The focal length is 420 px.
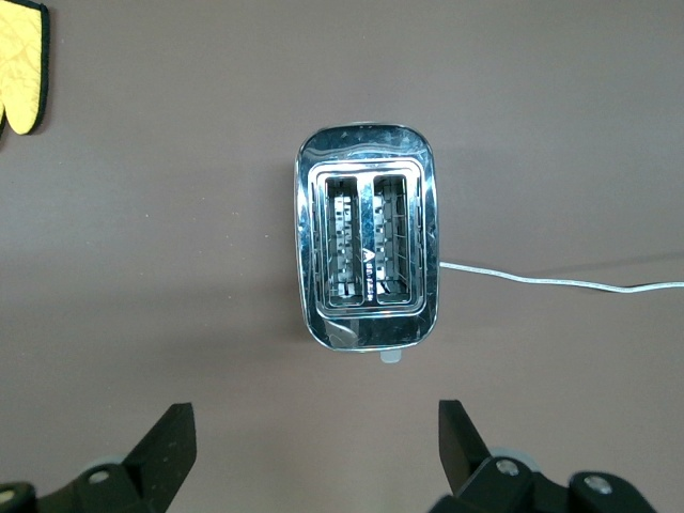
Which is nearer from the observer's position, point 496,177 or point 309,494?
point 496,177

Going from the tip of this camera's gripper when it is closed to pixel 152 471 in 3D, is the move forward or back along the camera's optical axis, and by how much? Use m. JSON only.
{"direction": "back", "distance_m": 0.046}

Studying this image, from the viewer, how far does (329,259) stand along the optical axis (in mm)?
460

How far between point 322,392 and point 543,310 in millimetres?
368

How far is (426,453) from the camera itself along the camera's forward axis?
661 mm

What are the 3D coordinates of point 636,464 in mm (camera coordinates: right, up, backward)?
(475, -336, -667)

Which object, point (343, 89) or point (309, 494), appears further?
point (309, 494)

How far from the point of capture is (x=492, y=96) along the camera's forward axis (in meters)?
0.61

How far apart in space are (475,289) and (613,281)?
21.9 centimetres

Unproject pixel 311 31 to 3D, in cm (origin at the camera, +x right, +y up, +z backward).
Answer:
(-4.8, 33.0, -59.9)

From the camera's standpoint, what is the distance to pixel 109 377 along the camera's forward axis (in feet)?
2.09

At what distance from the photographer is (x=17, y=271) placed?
616mm

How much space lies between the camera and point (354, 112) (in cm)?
61.0

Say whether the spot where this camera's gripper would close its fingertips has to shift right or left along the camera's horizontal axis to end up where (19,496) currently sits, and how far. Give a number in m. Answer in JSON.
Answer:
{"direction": "left", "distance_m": 0.065}

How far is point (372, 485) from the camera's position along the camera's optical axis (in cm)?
66.5

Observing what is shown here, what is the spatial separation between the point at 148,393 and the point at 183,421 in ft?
1.89

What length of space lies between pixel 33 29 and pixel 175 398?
572 mm

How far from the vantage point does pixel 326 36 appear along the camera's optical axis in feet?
1.97

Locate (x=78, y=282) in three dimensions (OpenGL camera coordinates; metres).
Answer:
(-0.403, -0.037, -0.621)

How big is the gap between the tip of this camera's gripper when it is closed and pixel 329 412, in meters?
0.52

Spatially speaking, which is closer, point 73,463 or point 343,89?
point 343,89

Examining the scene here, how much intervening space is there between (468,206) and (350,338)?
0.30 m

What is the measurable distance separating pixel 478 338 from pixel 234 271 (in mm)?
390

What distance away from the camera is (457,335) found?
0.64m

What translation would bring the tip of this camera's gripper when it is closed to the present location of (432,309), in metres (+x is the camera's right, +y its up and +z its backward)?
(0.108, 0.003, -0.293)
